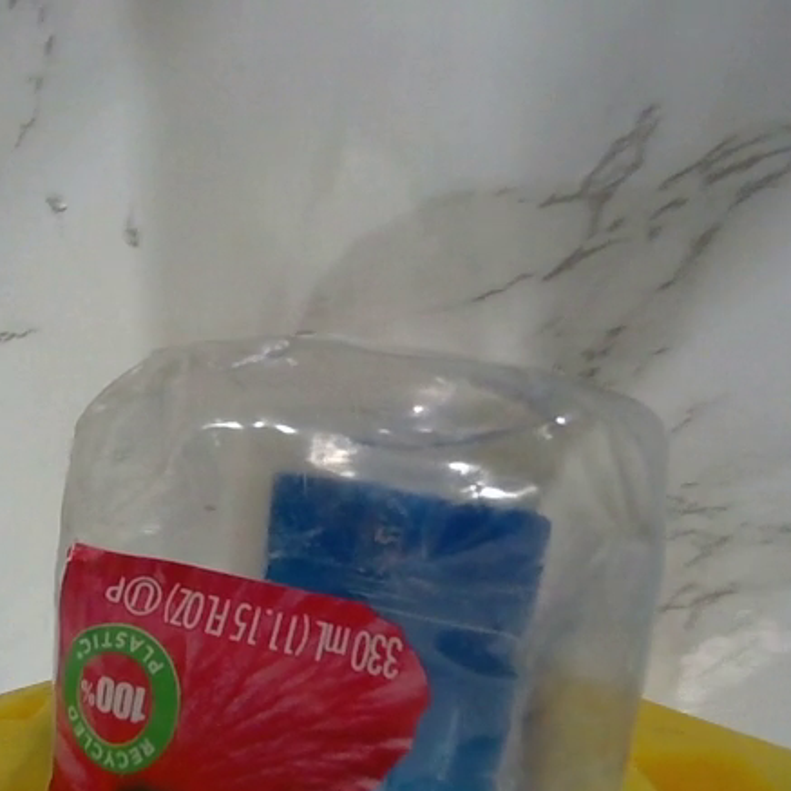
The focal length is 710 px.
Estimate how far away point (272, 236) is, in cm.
10.7
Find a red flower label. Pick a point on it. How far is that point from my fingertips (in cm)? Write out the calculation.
Where the fingertips would meet: pixel (308, 715), depth ~ 9.3 cm
Red flower label: pixel (234, 714), depth ~ 6.0 cm
Ahead = object depth - fingertip depth = 6.0 - 9.3 = -3.3 cm
Right of the fingertips ~ -0.6 cm
Down from the fingertips ~ -1.3 cm
Distance = sqrt(ahead**2 + right**2 + down**2) = sqrt((-3.3)**2 + (-0.6)**2 + (-1.3)**2) = 3.6 cm
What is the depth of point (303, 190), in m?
0.10
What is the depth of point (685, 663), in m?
0.10
